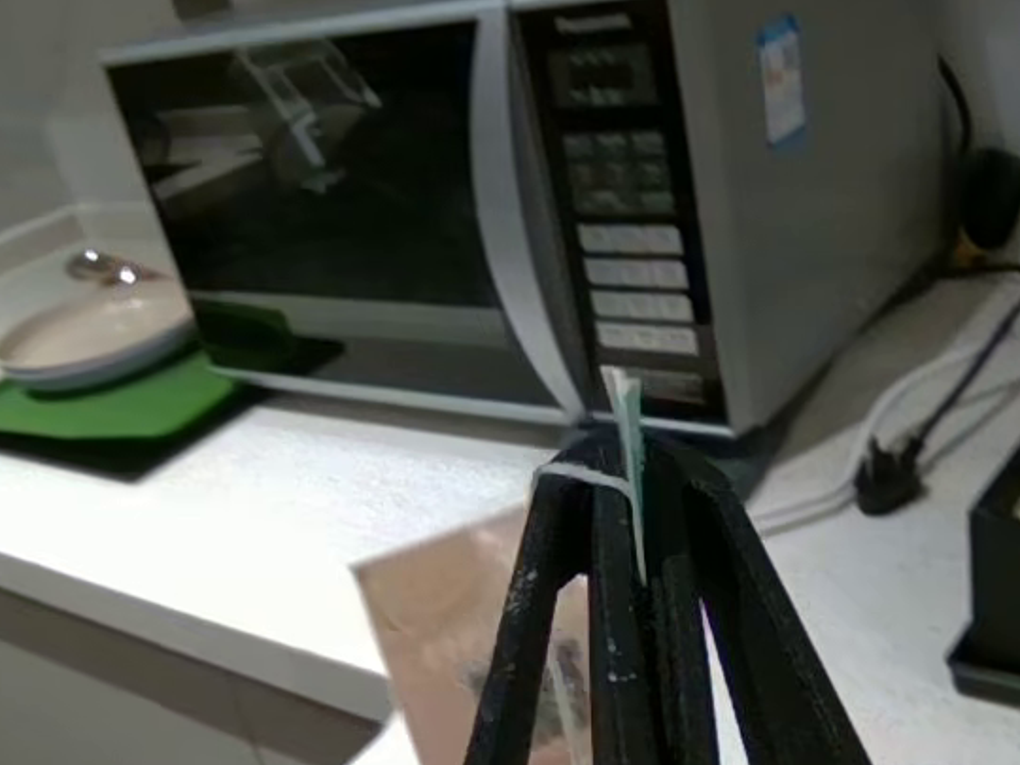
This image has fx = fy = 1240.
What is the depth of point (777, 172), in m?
0.67
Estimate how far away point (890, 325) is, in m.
0.82
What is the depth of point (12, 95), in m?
1.45
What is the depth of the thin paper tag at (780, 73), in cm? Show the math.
True size ≈ 6.3 cm
Edge pixels: (776, 20), (786, 143)
Size in the image = sqrt((786 - 776)^2 + (143 - 20)^2) = 123 px
Depth = focal length * true size / size in the image = 1240 * 6.3 / 123 = 63.5 cm
